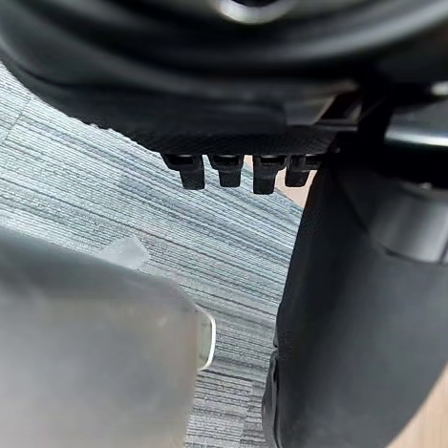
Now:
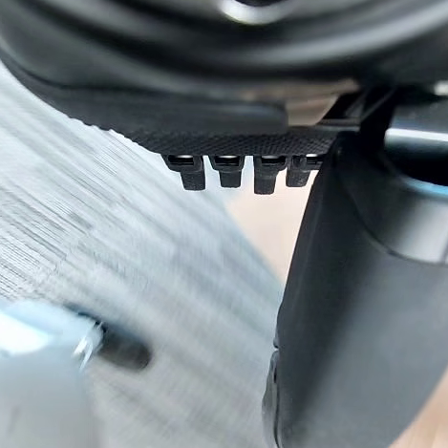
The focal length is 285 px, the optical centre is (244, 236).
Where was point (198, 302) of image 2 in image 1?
[176, 214]
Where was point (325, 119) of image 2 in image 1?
on the gripper
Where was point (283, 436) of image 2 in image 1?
on the gripper
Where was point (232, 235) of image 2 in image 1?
hidden
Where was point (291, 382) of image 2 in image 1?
on the gripper
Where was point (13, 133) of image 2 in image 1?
out of view
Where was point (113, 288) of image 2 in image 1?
[55, 222]
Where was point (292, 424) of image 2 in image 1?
on the gripper
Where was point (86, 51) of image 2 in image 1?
on the gripper
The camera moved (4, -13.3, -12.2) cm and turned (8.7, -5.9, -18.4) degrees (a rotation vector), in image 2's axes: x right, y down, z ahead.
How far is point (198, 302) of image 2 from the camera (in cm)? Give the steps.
In image 1: (176, 214)
Lens distortion: small
Without the rotation = (176, 214) rotated by (-8.7, 5.9, 18.4) degrees = (210, 241)
Shift in y = 241 - 302 = -61 px
Pixels from centre = 241 - 236 = 5 px
Depth = (focal length * move down - pixels from centre * move ahead) / shift = (285 * (-13.3) - 5 * (-12.2)) / (-61) = (-3790.5 - (-61)) / (-61) = -3729.5 / (-61) = 61.1 cm
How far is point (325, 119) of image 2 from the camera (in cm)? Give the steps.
In image 1: it moves with the camera, so can't triangulate
Depth ≈ 5.5 cm
